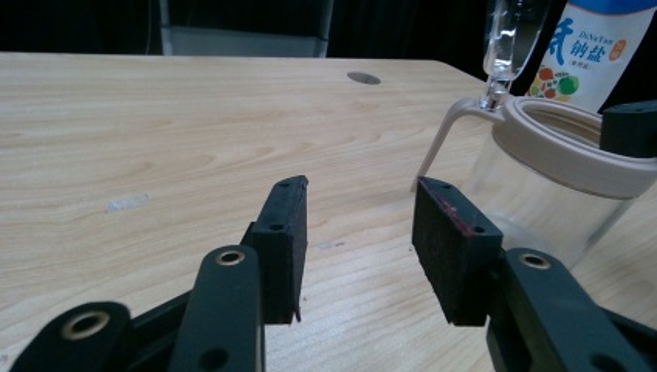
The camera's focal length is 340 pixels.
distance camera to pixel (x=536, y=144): 0.164 m
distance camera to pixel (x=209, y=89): 0.355 m
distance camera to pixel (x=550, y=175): 0.162 m
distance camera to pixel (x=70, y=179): 0.210 m
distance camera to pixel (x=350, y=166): 0.282 m
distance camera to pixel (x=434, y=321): 0.174 m
